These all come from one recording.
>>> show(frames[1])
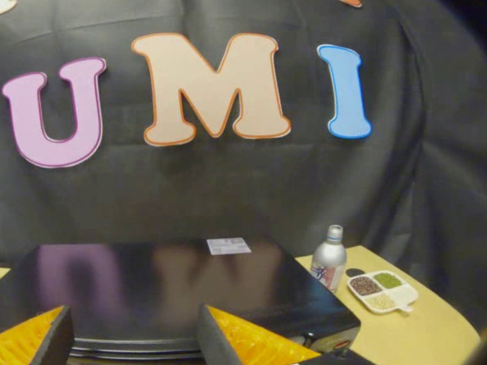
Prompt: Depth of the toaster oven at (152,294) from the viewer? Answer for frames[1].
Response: 20.9 centimetres

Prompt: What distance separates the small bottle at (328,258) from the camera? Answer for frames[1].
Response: 44.1 centimetres

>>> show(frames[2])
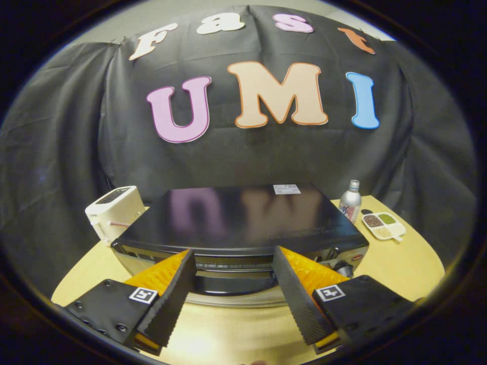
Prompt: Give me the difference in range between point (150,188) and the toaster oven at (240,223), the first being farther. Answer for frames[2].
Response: 51.4 centimetres

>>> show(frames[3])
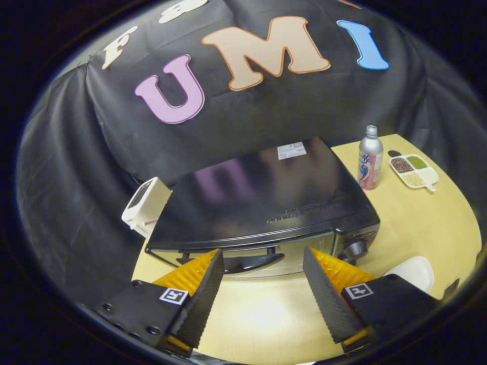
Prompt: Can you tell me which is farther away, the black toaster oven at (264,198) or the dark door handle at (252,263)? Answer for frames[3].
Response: the black toaster oven

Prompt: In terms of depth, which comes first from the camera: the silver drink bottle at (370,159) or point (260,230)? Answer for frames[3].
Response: point (260,230)

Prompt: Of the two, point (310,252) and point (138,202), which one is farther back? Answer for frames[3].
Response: point (138,202)

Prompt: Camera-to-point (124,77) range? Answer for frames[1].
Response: 56.8 centimetres

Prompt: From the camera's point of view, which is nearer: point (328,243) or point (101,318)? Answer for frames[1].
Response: point (101,318)

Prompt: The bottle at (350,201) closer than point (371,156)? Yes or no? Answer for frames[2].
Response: yes

